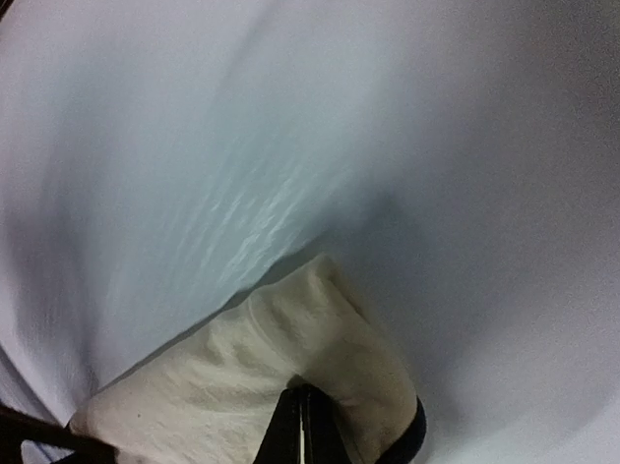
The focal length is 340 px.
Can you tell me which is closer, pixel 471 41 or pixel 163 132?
pixel 471 41

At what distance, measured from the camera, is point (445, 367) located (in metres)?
0.082

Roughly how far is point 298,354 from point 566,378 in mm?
80

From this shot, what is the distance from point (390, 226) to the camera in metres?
0.077

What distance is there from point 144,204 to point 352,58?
75 mm

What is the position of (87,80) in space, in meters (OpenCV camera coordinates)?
(-0.080, -0.055, 0.095)

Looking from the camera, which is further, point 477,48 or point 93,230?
point 93,230

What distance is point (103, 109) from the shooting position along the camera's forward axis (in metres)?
0.095

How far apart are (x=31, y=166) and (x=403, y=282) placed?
16.1cm

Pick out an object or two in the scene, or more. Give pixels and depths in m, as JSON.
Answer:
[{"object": "cream cloth", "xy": [242, 358], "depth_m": 0.098}]

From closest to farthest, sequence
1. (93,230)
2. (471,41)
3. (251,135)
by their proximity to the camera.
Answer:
(471,41) < (251,135) < (93,230)

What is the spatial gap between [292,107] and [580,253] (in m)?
0.079

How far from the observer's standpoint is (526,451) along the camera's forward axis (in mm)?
81

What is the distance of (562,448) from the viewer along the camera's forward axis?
7.6 cm

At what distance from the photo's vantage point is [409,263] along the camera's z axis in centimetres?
7.8

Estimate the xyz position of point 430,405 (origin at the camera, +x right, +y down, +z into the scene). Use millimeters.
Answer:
(35, 51, 86)

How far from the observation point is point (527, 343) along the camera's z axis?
0.241ft

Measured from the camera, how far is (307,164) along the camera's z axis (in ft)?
0.261
